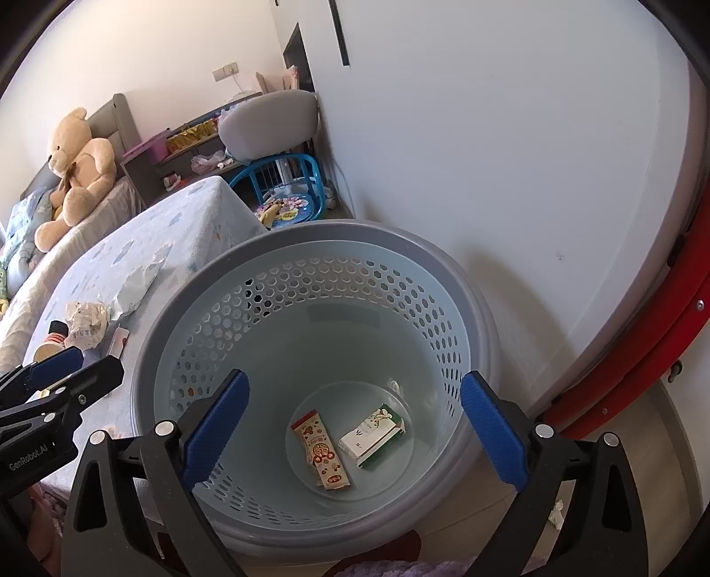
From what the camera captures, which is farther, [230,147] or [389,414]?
[230,147]

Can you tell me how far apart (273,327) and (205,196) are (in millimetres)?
349

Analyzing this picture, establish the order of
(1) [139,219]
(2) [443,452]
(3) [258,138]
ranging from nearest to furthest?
(2) [443,452] < (1) [139,219] < (3) [258,138]

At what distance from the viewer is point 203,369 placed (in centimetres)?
22.9

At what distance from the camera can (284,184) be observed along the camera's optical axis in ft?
3.599

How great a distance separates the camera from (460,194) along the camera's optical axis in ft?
0.833

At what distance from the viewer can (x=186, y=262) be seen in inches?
11.76

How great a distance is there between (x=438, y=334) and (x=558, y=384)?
0.410ft

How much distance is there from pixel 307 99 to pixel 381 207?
1.841 ft

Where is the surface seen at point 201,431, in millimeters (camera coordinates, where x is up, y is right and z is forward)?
(-41, -47, 67)

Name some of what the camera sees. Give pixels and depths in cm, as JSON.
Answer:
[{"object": "bin", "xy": [310, 248], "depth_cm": 26.0}]

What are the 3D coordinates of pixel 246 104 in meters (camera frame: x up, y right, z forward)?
(0.614, -0.350, 0.658)

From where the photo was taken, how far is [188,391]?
0.203 meters

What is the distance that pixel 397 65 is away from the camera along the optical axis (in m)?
0.241

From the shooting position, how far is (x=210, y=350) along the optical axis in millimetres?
241

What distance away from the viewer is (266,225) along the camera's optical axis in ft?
2.780

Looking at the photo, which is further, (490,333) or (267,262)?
(267,262)

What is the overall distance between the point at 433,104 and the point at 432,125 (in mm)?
27
